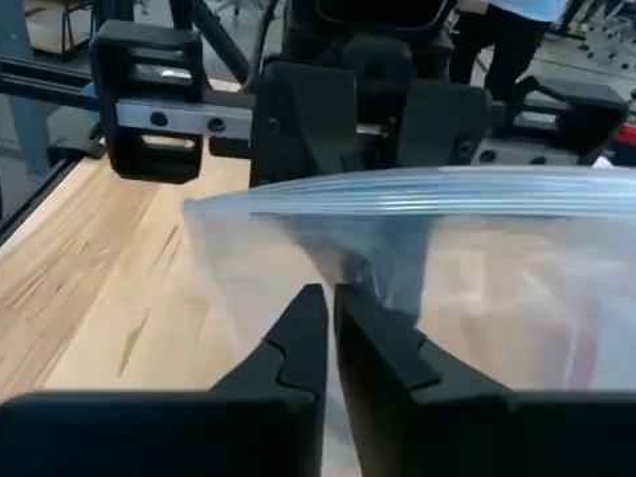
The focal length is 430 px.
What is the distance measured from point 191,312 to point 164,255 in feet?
0.234

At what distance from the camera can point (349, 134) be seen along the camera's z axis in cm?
13.7

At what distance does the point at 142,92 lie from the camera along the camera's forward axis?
0.150m

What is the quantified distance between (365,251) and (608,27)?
18.559 feet

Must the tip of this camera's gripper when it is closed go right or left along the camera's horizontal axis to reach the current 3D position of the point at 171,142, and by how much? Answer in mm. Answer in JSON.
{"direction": "left", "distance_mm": 60}

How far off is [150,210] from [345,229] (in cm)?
36.3

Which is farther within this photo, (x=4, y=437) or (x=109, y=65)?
(x=109, y=65)

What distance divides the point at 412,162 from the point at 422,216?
0.048m

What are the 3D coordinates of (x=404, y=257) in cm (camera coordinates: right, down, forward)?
(2.0, 0.4, 10.3)

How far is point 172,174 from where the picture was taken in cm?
16.4

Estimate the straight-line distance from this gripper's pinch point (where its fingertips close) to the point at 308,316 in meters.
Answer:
0.026

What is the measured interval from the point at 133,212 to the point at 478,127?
0.355 meters

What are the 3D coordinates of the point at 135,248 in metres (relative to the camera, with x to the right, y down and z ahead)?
(-0.165, 0.009, 0.377)

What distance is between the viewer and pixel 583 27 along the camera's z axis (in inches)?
179.66

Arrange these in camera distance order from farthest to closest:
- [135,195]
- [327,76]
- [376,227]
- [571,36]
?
[571,36], [135,195], [327,76], [376,227]

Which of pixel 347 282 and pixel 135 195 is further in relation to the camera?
pixel 135 195

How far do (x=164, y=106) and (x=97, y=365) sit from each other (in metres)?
0.213

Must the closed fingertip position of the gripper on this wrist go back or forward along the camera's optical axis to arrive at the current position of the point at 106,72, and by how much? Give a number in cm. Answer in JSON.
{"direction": "forward", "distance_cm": 3.2}

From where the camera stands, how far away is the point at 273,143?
0.145 meters

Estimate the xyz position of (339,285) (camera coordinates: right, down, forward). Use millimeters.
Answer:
(5, 11, 104)

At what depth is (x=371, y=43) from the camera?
14.5cm

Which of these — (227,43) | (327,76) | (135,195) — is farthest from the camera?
(227,43)

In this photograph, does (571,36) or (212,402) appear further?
(571,36)

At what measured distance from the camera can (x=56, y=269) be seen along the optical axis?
33.9 cm

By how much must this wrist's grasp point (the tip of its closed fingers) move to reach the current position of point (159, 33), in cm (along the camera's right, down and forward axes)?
(-6.0, -9.2, 4.0)

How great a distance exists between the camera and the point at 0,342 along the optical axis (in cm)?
28.0

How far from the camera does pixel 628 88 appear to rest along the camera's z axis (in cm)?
361.7
